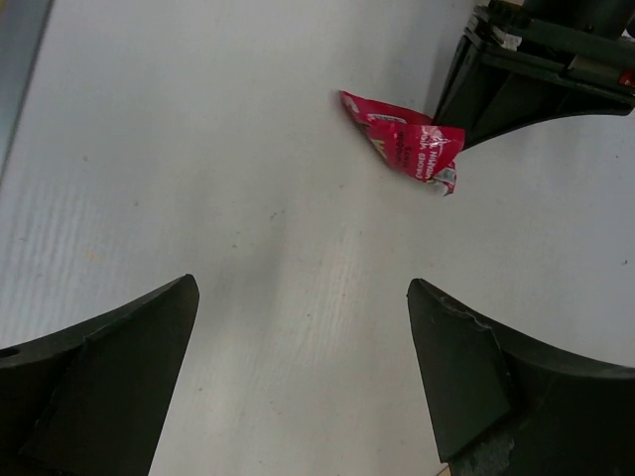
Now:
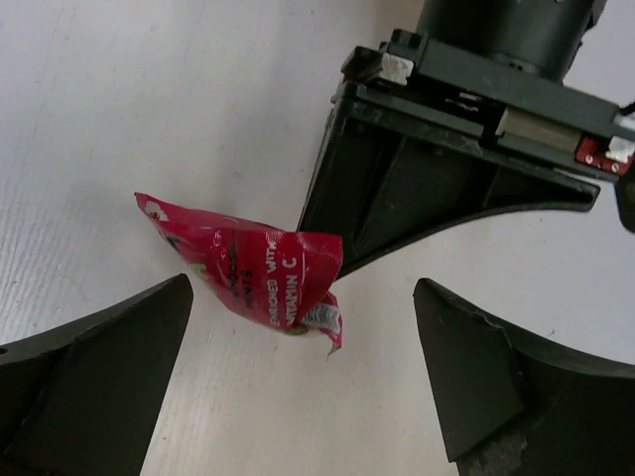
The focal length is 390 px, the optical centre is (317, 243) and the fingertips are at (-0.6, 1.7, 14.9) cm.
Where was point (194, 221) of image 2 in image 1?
[376, 112]
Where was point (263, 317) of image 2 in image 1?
[412, 173]
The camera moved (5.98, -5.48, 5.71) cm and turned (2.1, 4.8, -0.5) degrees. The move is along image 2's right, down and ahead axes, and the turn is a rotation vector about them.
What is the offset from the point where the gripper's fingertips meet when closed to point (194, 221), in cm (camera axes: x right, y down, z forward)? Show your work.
Same point in image 1: (376, 112)
Lens distortion: small
With the camera's turn undone = (376, 112) rotated by (-2.1, -4.8, 0.5) degrees = (343, 129)
Disparity in x = 343 − 194 = 149 px
Pixels from centre = 343 − 317 = 26 px
Depth = (focal length × move right − pixels from centre × move ahead) ÷ disparity = (390 × 5.98 − 26 × 5.71) ÷ 149 = (2332.2 − 148.46) ÷ 149 = 2183.74 ÷ 149 = 14.7 cm
Right of the camera = (x − centre x) × depth ÷ focal length = (194 − 317) × 14.7 ÷ 390 = -4.6 cm
Down from the camera = (y − centre y) × depth ÷ focal length = (221 − 243) × 14.7 ÷ 390 = -0.8 cm
Offset = (right, down, depth) − fingertips = (-4.6, -0.8, 14.7) − (-0.6, 1.7, 14.9) = (-4.0, -2.5, -0.2) cm
If I closed now, would that point be between the fingertips? no
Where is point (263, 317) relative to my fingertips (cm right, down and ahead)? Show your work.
Same point in image 1: (412, 173)
Lens distortion: small
With the camera's turn undone = (412, 173) rotated by (-2.1, -4.8, 0.5) degrees = (378, 189)
Disparity in y = 189 − 317 = -128 px
Pixels from centre = 189 − 243 = -54 px
Depth = (focal length × move down − pixels from centre × move ahead) ÷ disparity = (390 × (-5.48) − (-54) × 5.71) ÷ (-128) = (-2137.2 − (-308.34)) ÷ (-128) = -1828.86 ÷ (-128) = 14.3 cm
Right of the camera = (x − centre x) × depth ÷ focal length = (263 − 317) × 14.3 ÷ 390 = -2.0 cm
Down from the camera = (y − centre y) × depth ÷ focal length = (317 − 243) × 14.3 ÷ 390 = 2.7 cm
Offset = (right, down, depth) − fingertips = (-2.0, 2.7, 14.3) − (-0.6, 1.7, 14.9) = (-1.4, 1.0, -0.6) cm
If I closed now, would that point be between the fingertips? yes
